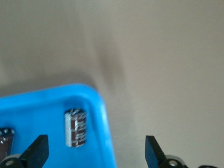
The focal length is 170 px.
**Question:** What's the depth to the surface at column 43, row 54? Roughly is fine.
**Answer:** 22cm

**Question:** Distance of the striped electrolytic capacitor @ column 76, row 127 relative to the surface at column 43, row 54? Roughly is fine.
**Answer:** 11cm

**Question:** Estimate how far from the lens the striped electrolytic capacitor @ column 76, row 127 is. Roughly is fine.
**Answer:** 21cm

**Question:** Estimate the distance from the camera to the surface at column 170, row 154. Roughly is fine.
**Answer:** 27cm

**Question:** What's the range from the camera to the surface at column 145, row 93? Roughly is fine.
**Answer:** 25cm

